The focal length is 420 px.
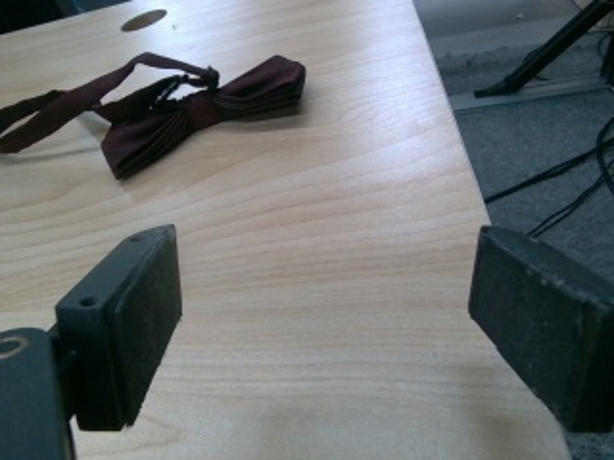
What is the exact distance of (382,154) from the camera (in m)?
0.186

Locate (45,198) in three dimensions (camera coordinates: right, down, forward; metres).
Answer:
(-0.145, -0.018, 0.224)

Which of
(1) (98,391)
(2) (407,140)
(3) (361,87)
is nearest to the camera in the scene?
(1) (98,391)

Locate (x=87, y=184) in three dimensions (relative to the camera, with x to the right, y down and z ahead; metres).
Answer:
(-0.121, -0.025, 0.223)

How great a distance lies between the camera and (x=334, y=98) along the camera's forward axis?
22.7cm

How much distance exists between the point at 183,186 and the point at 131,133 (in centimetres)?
5.3

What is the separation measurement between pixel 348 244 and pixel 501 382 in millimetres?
67

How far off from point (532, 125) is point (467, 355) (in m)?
1.232

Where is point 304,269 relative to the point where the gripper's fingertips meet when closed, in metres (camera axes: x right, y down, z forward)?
(-0.006, 0.006, 0.041)

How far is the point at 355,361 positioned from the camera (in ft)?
0.412

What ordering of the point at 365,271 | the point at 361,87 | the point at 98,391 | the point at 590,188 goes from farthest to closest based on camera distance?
the point at 590,188 > the point at 361,87 > the point at 365,271 > the point at 98,391

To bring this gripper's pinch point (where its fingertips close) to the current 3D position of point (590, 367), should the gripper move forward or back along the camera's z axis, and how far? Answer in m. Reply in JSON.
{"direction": "back", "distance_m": 0.045}

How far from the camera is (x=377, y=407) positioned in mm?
115

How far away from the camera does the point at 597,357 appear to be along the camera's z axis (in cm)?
6.7

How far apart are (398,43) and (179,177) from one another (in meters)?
0.155

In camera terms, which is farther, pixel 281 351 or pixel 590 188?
pixel 590 188

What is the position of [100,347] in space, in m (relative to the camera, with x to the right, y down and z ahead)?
(-0.034, 0.019, 0.066)

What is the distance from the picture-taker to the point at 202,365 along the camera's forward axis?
0.136 m

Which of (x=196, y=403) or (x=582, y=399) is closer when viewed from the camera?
(x=582, y=399)

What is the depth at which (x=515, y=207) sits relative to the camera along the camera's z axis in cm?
99.6

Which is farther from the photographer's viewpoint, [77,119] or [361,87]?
[77,119]

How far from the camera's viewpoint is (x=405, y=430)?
0.110m

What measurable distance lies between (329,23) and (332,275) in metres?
0.221

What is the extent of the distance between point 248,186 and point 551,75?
1.388 m

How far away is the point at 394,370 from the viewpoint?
0.398ft

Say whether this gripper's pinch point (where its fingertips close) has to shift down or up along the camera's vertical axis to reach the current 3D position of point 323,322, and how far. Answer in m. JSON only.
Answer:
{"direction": "down", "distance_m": 0.022}

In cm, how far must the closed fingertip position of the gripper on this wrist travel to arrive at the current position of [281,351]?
3.9
